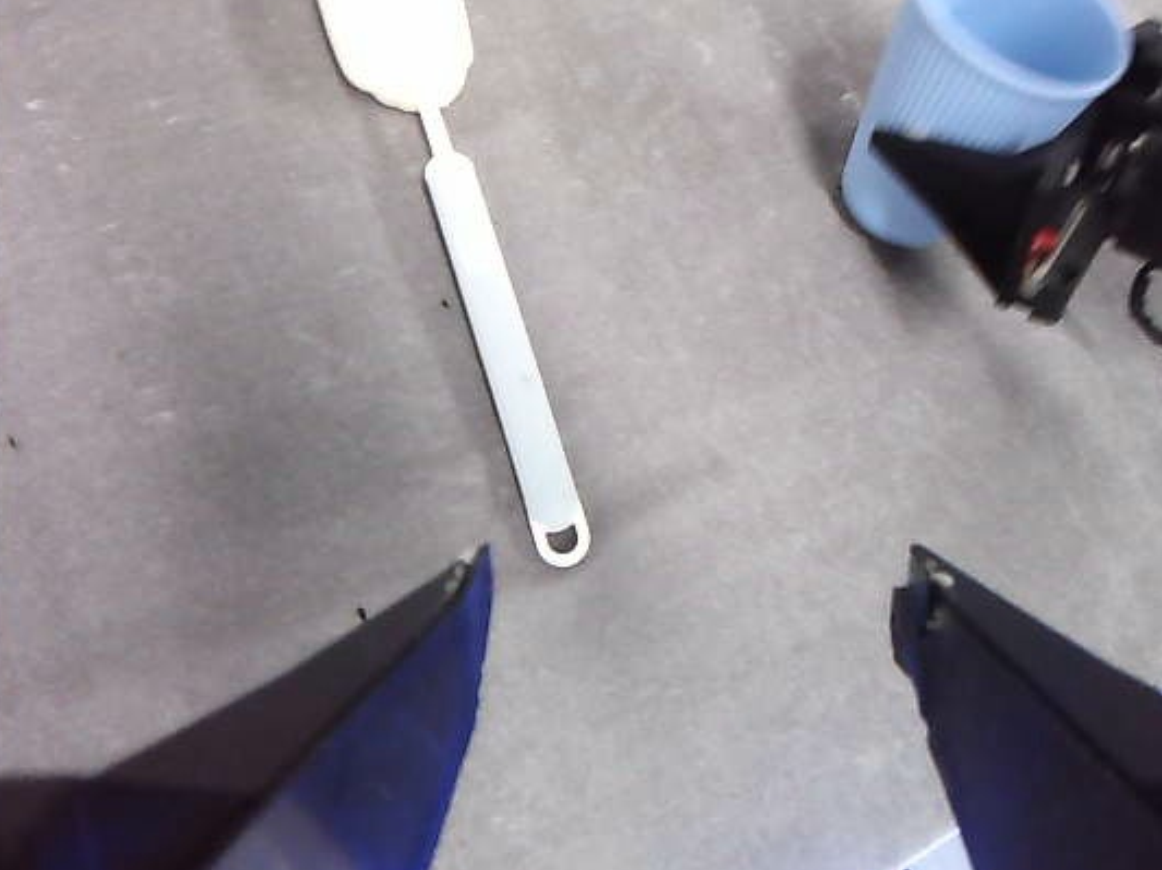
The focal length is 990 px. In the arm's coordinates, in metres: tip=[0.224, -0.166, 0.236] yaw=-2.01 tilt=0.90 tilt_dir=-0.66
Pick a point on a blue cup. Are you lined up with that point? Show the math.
Blue cup: at (1010, 38)
Spot straight below the gripper: (515, 812)
Gap right in the picture ~ 0.168 m
Gap up in the picture ~ 0.291 m
Picture right, in the arm's axes = (cos(yaw), sin(yaw)) = (cos(-2.01), sin(-2.01)) = (-0.425, -0.905)
Picture up, in the arm's axes = (-sin(yaw), cos(yaw)) = (0.905, -0.425)
Move = gap right * picture right + gap up * picture up = 0.168 * (-0.425, -0.905) + 0.291 * (0.905, -0.425) = (0.192, -0.276) m
Target = tip + move = (0.224, -0.166) + (0.192, -0.276) = (0.416, -0.442) m
Distance to move = sqrt(0.192**2 + (-0.276)**2) = 0.336 m
Lined up (within 0.02 m)? 0.336 >= 0.02, so no
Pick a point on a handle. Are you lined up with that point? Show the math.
Handle: at (559, 524)
Spot straight below the gripper: (515, 812)
Gap right in the picture ~ 0.006 m
Gap up in the picture ~ 0.092 m
Picture right, in the arm's axes = (cos(yaw), sin(yaw)) = (cos(-2.01), sin(-2.01)) = (-0.425, -0.905)
Picture up, in the arm's axes = (-sin(yaw), cos(yaw)) = (0.905, -0.425)
Move = gap right * picture right + gap up * picture up = 0.006 * (-0.425, -0.905) + 0.092 * (0.905, -0.425) = (0.081, -0.045) m
Target = tip + move = (0.224, -0.166) + (0.081, -0.045) = (0.305, -0.211) m
Distance to move = sqrt(0.081**2 + (-0.045)**2) = 0.093 m
Lined up (within 0.02 m)? 0.093 >= 0.02, so no
